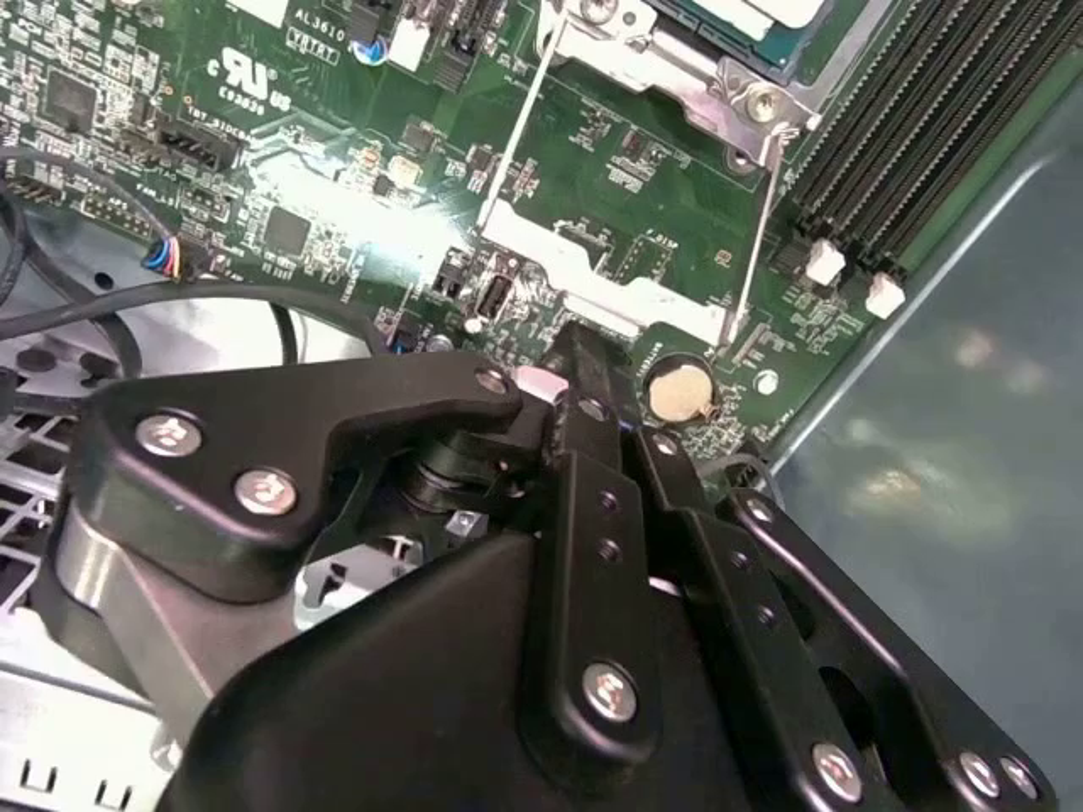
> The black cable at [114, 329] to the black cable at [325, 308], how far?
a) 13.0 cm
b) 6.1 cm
b) 6.1 cm
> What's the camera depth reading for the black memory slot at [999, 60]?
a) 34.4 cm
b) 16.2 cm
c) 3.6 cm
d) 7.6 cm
b) 16.2 cm
